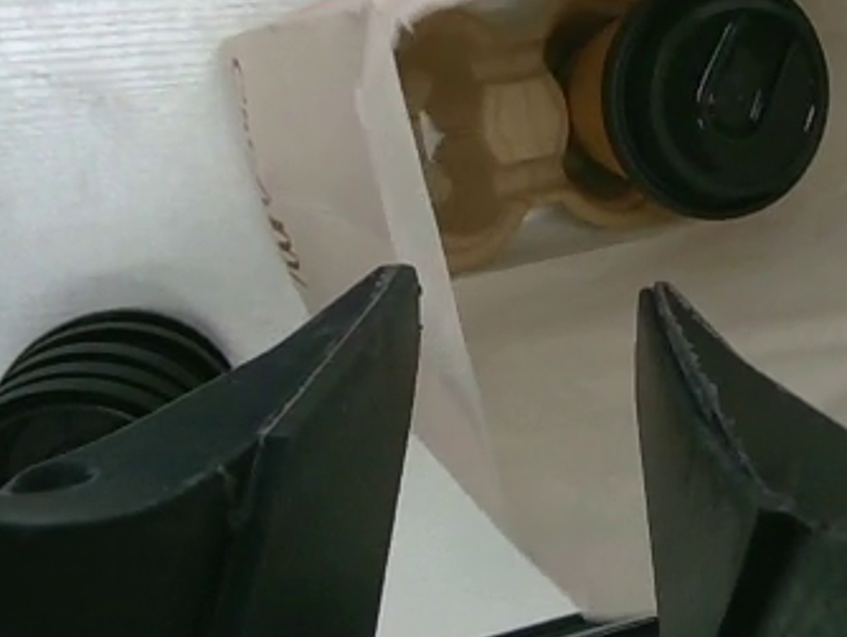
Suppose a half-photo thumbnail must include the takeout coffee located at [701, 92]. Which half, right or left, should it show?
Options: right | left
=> right
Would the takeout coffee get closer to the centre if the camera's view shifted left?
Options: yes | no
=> no
